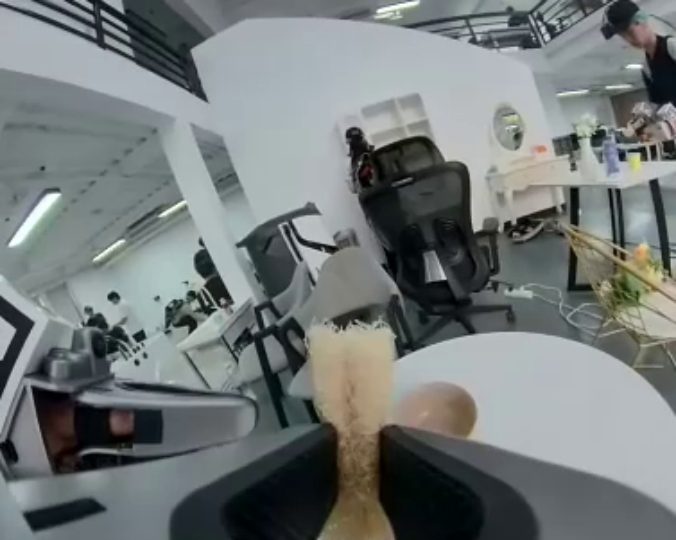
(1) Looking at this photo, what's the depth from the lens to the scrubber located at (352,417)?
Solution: 0.10 metres.
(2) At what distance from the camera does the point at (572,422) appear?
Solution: 0.23 metres.
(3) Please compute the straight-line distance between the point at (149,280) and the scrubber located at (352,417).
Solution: 5.96 metres.
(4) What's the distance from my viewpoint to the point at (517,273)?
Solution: 1.94 metres.
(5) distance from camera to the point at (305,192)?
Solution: 3.23 metres.
